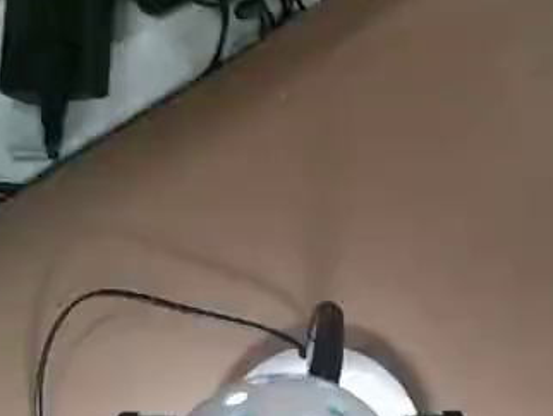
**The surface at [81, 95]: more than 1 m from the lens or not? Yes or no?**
no

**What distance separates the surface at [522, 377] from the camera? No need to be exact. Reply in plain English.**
Maybe 0.49 m.

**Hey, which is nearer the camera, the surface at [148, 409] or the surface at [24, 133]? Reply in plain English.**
The surface at [148, 409] is nearer.

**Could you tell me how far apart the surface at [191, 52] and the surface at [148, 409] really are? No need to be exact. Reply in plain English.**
It comes to 0.31 m.

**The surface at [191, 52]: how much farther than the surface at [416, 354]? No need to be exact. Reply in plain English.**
Around 0.10 m, I think.

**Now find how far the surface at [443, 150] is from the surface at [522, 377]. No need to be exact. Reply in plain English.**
approx 0.20 m

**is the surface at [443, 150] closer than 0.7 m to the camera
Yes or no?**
yes

